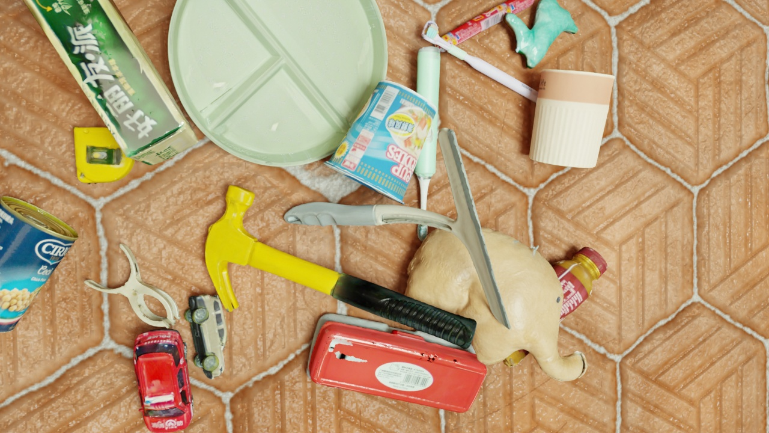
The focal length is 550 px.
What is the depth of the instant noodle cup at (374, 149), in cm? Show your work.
Edges: (411, 90), (363, 184)
Real size ≈ 11.5 cm
Size in the image = √((411 − 363)² + (184 − 90)²) = 106 px
Depth = focal length × real size / size in the image = 550 × 11.5 / 106 = 59.7 cm
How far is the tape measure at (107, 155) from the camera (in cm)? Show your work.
Edges: (75, 161), (134, 161)
Real size ≈ 6.1 cm
Size in the image = 134 − 75 = 59 px
Depth = focal length × real size / size in the image = 550 × 6.1 / 59 = 56.9 cm
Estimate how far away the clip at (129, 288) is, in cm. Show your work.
Edges: (84, 282), (179, 317)
Real size ≈ 10.7 cm
Size in the image = √((179 − 84)² + (317 − 282)²) = 101 px
Depth = focal length × real size / size in the image = 550 × 10.7 / 101 = 58.3 cm
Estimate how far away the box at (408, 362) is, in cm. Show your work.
Edges: (311, 344), (484, 379)
Real size ≈ 20.6 cm
Size in the image = √((484 − 311)² + (379 − 344)²) = 177 px
Depth = focal length × real size / size in the image = 550 × 20.6 / 177 = 64.0 cm
